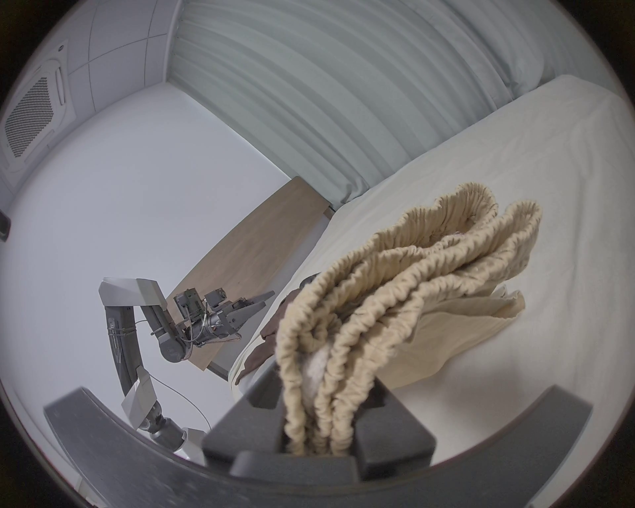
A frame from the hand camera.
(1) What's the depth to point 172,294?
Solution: around 75 cm
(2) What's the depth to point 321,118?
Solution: around 98 cm
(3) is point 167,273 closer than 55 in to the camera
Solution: yes
